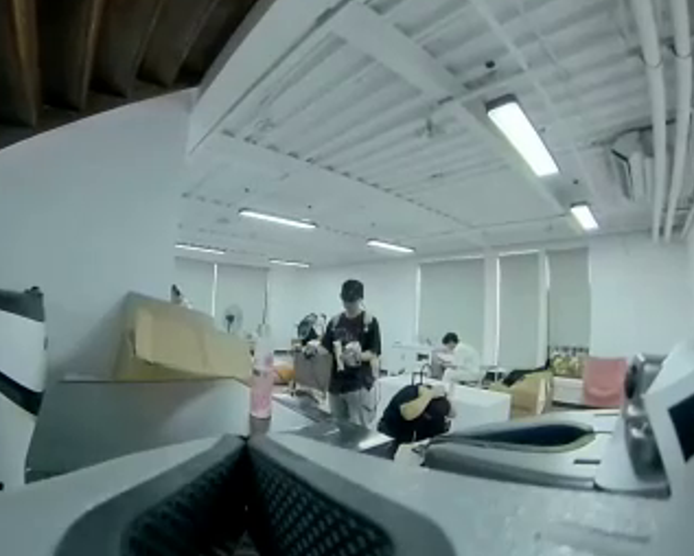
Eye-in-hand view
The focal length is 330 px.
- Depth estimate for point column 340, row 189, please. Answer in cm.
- Approximately 398.8 centimetres.
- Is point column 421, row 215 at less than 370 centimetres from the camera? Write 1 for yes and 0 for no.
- 0
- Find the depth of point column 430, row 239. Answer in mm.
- It's roughly 5680 millimetres from the lens.
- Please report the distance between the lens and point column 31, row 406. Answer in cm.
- 82.3 centimetres or so.
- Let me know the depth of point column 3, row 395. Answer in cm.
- 72.0 centimetres from the camera.
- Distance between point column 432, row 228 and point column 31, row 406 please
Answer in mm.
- 5393 millimetres
